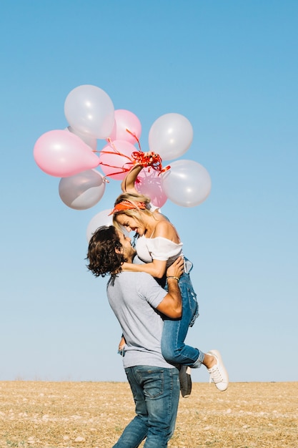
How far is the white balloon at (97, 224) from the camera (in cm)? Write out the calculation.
Opposite edges: (111, 209), (87, 241)
Real size: about 44.0 cm
Apparent size = sqrt((111 - 87)^2 + (241 - 209)^2) = 40 px
Focal length: about 630 px
Depth = focal length * real size / apparent size = 630 * 44.0 / 40 = 693.0 cm
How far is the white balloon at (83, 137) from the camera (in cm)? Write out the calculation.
Opposite edges: (67, 126), (96, 149)
Real size: about 43.7 cm
Apparent size = sqrt((96 - 67)^2 + (149 - 126)^2) = 37 px
Depth = focal length * real size / apparent size = 630 * 43.7 / 37 = 744.1 cm
